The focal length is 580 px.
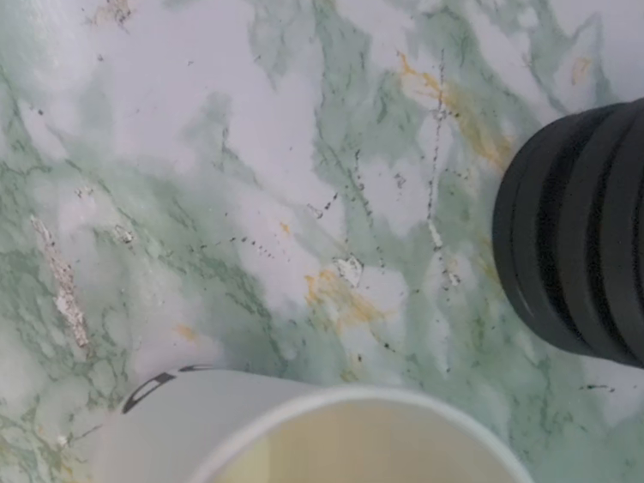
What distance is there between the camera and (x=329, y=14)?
0.730 ft

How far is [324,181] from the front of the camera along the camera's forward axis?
220 millimetres

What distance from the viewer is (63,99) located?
18.6 cm

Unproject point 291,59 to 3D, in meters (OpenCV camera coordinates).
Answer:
(-0.013, -0.062, 0.217)

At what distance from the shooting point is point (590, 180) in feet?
0.712

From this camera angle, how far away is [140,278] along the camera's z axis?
194mm

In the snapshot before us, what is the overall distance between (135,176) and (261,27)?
6.9 centimetres

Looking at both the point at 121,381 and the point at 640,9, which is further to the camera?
the point at 640,9

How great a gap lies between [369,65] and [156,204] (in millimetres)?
94

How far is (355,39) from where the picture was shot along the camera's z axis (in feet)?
0.741

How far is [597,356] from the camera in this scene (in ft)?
0.779

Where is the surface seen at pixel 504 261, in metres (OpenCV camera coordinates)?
(0.066, 0.008, 0.243)

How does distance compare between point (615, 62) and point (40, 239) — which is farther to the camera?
point (615, 62)

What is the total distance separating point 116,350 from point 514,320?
0.501ft

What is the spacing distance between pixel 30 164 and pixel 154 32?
0.062m

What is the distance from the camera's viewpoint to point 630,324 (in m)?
0.210

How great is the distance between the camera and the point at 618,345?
0.725ft

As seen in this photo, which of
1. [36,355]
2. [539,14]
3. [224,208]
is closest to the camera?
[36,355]

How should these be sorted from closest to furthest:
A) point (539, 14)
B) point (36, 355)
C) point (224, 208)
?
point (36, 355) → point (224, 208) → point (539, 14)

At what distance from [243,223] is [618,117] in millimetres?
129

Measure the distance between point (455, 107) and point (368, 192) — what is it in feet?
0.153

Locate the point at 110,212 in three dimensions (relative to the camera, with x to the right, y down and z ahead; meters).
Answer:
(-0.074, -0.010, 0.191)

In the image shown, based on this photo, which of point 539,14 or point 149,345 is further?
point 539,14
